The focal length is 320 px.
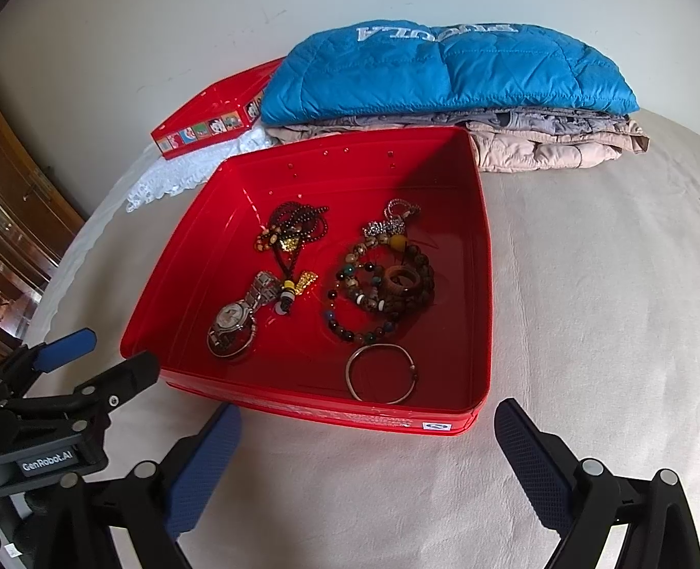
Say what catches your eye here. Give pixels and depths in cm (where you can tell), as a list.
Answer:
- wooden cabinet [4, 209]
- silver watch [235, 319]: 24.1 cm
- dark bead necklace [294, 230]
- large red tray [478, 250]
- blue quilted jacket [445, 71]: 28.1 cm
- metal bangle [381, 373]

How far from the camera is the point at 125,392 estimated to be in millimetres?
116

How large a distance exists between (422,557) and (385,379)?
12.0 cm

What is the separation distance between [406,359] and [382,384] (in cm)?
2.3

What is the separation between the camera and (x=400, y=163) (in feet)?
0.930

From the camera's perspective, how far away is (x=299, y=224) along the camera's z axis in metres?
0.303

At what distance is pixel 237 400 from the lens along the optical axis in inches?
7.66

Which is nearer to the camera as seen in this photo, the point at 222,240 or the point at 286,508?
the point at 286,508

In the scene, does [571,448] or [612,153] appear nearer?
[571,448]

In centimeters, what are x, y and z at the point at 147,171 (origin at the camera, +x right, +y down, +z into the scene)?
(-40.4, -23.2, 50.5)

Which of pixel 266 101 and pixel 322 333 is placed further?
pixel 266 101

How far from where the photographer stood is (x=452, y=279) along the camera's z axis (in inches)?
9.06

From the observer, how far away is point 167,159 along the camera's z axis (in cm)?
51.2

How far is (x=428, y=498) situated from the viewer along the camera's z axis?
0.150m

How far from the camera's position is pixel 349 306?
0.241 meters

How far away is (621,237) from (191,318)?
413mm

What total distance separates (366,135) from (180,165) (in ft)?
1.157

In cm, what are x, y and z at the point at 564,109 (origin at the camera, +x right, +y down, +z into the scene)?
(23.8, -20.8, 25.7)
